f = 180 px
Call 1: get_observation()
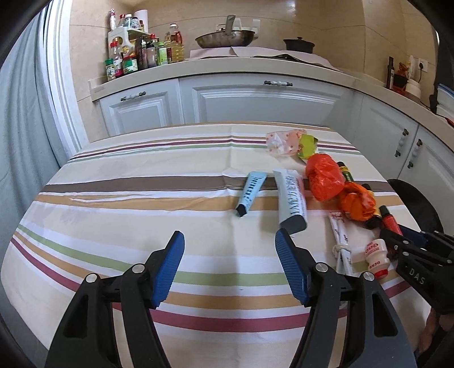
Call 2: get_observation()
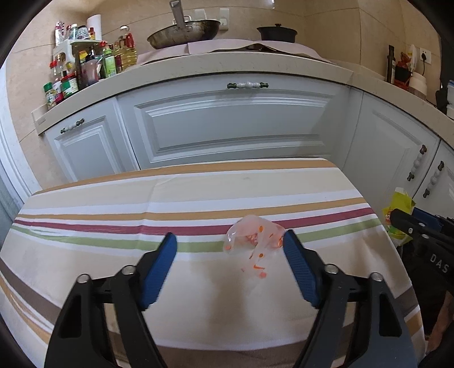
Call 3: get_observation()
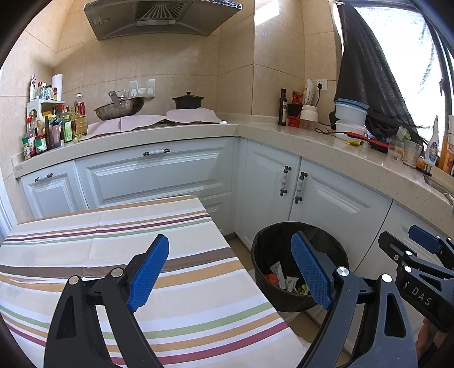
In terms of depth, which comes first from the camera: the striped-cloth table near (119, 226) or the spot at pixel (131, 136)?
The striped-cloth table near (119, 226)
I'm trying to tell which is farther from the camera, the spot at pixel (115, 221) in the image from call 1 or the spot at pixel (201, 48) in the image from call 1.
The spot at pixel (201, 48) in the image from call 1
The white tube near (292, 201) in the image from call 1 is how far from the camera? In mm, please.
Around 164 millimetres
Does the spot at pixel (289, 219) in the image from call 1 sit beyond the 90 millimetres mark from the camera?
Yes
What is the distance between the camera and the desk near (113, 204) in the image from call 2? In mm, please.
Around 208 millimetres
